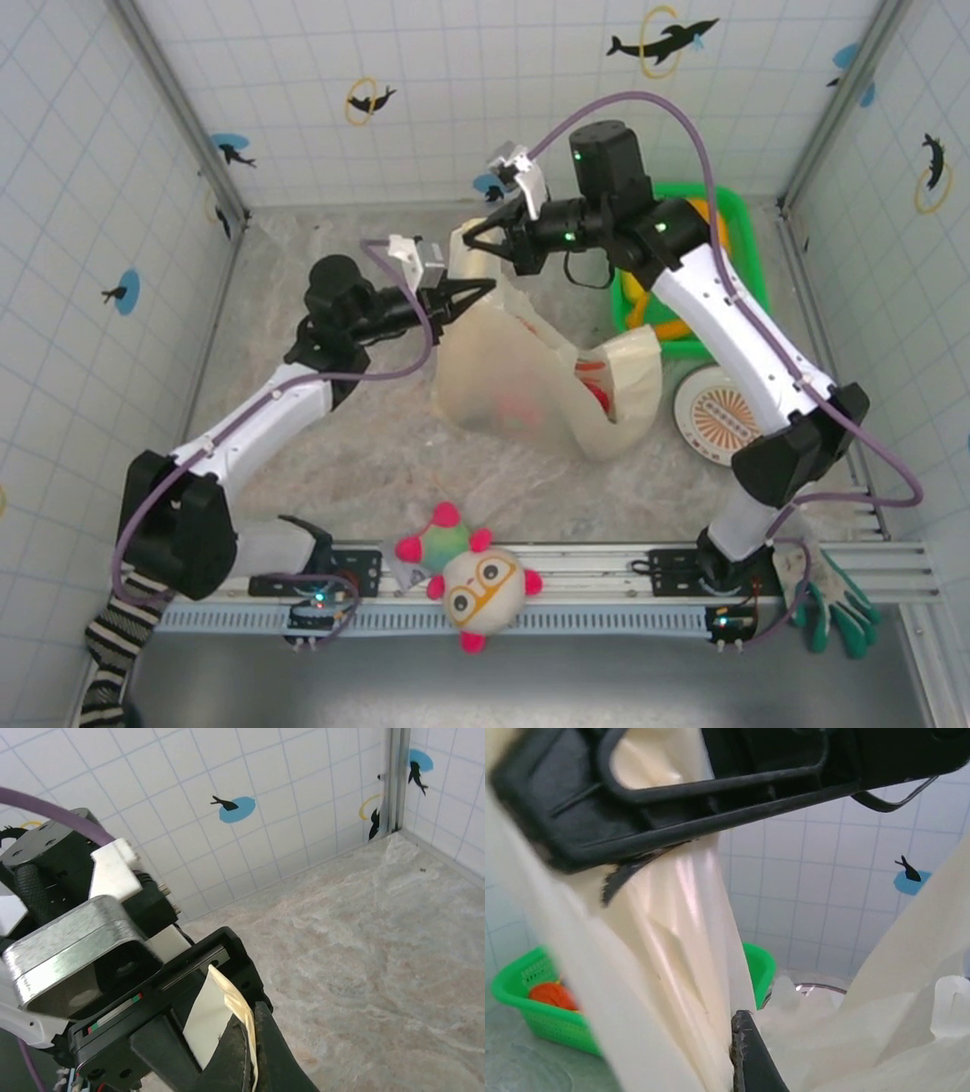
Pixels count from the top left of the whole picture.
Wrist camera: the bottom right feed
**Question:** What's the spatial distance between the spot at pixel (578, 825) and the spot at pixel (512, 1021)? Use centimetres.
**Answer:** 63.1 cm

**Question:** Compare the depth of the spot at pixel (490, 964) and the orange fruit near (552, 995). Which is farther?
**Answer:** The spot at pixel (490, 964)

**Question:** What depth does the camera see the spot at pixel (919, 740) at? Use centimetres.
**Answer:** 8.6 cm

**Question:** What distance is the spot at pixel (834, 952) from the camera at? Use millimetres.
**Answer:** 773 mm

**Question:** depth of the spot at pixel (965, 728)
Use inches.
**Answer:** 3.2 in

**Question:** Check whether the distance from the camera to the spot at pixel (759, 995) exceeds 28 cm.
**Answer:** Yes

